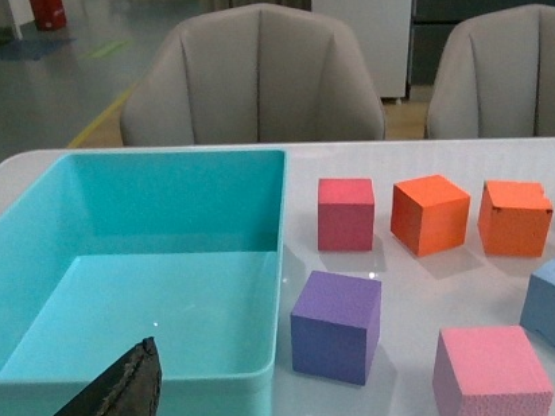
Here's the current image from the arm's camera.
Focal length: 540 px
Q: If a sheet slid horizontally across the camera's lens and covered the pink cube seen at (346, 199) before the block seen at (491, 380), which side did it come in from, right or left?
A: Left
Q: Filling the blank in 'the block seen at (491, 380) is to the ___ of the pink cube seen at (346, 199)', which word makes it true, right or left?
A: Right
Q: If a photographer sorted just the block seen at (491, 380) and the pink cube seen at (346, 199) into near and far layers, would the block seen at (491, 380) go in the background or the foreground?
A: The foreground
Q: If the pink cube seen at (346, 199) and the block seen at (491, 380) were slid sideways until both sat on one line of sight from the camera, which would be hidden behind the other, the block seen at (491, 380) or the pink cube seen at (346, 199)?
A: The pink cube
